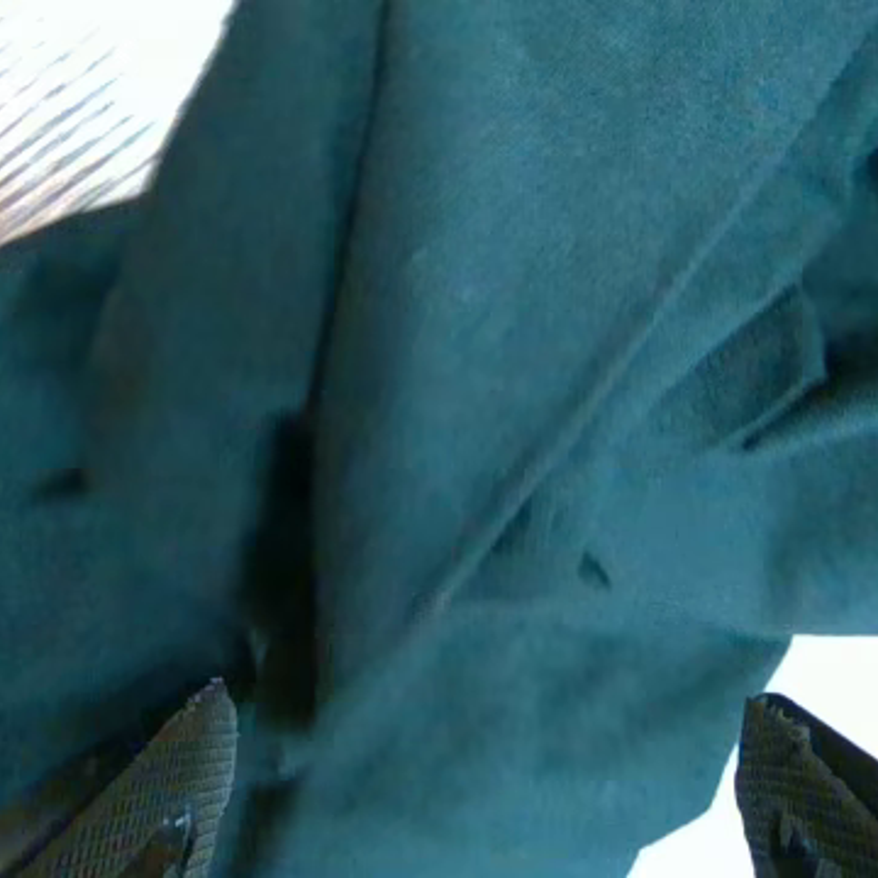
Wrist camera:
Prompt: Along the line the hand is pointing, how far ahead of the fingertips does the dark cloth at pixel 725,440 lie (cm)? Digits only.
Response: 7.9

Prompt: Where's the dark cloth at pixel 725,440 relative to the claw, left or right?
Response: right

